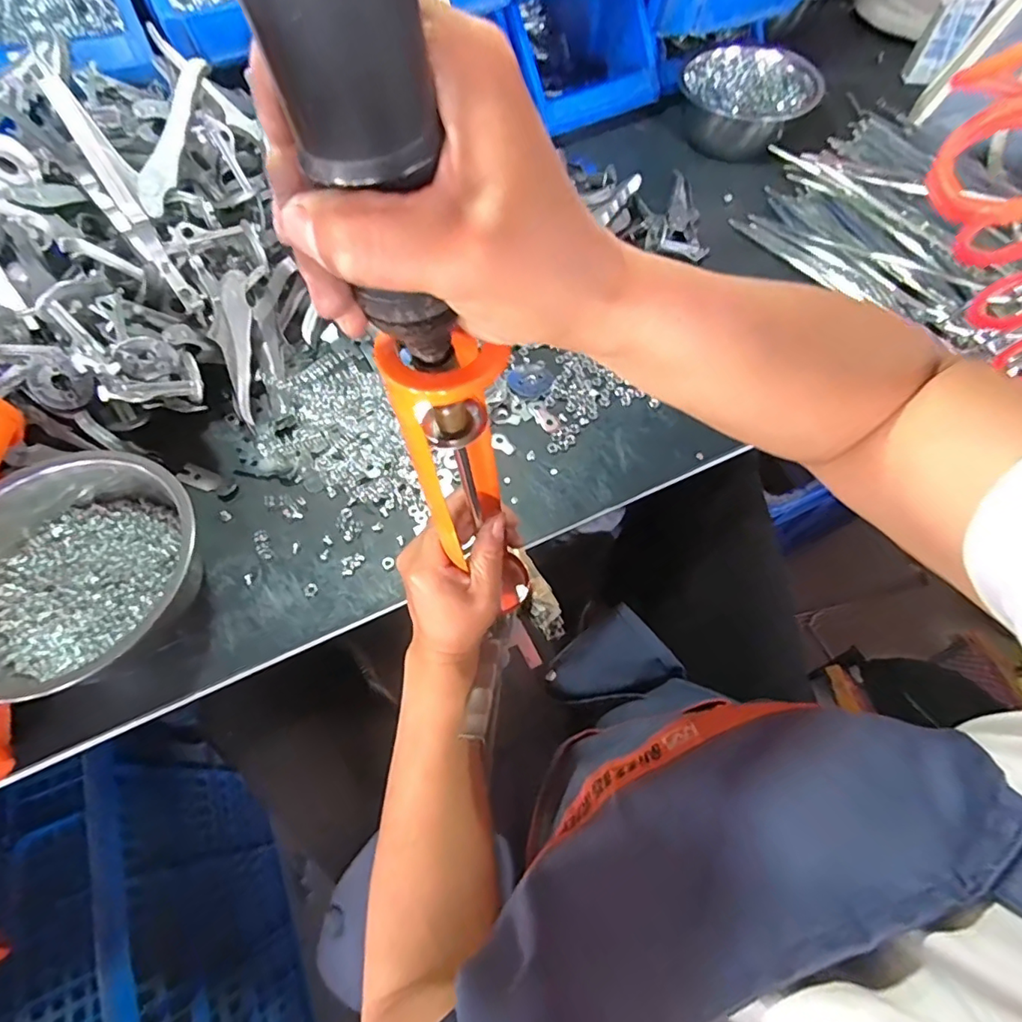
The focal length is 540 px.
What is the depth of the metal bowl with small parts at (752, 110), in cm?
74.5
